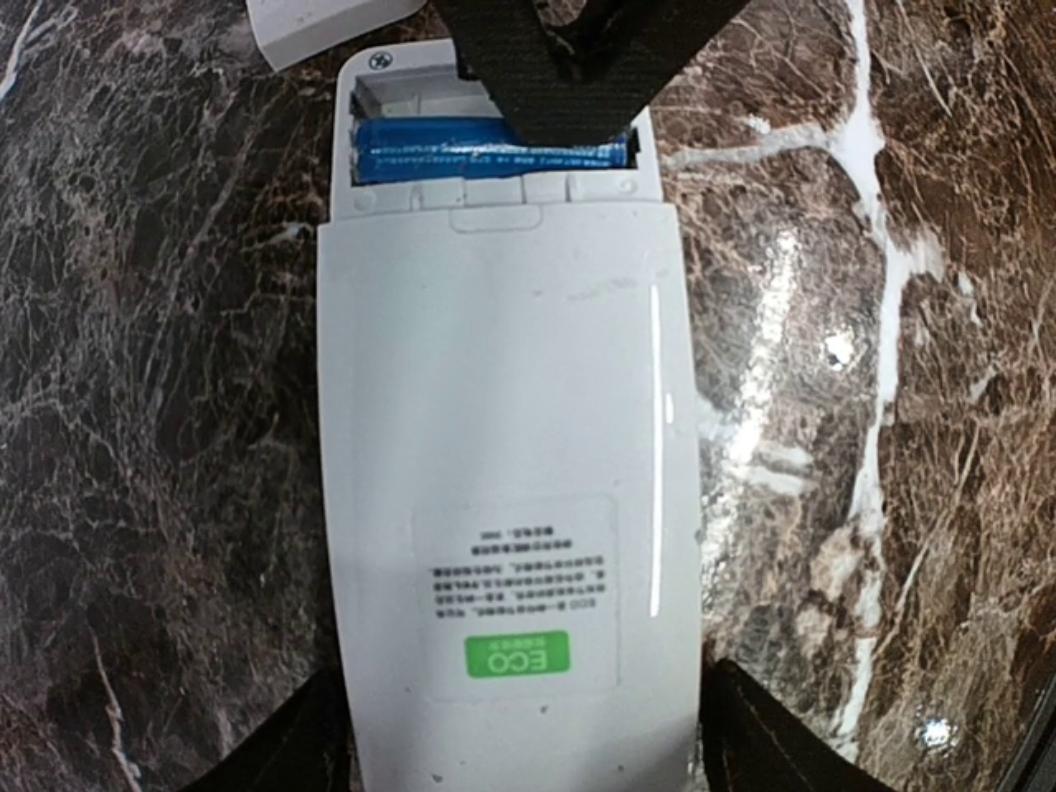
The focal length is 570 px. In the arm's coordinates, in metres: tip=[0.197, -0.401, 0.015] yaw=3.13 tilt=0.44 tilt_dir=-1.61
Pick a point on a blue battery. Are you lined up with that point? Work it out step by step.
Blue battery: pixel (398, 149)
Where the gripper would land: (527, 698)
Gap right in the picture ~ -0.018 m
Gap up in the picture ~ 0.092 m
Picture right, in the arm's axes = (cos(yaw), sin(yaw)) = (cos(3.13), sin(3.13)) = (-1.000, 0.012)
Picture up, in the arm's axes = (-sin(yaw), cos(yaw)) = (-0.012, -1.000)
Move = gap right * picture right + gap up * picture up = -0.018 * (-1.000, 0.012) + 0.092 * (-0.012, -1.000) = (0.017, -0.092) m
Target = tip + move = (0.197, -0.401) + (0.017, -0.092) = (0.214, -0.493) m
Distance to move = sqrt(0.017**2 + (-0.092)**2) = 0.094 m
Lined up (within 0.02 m)? 0.094 >= 0.02, so no
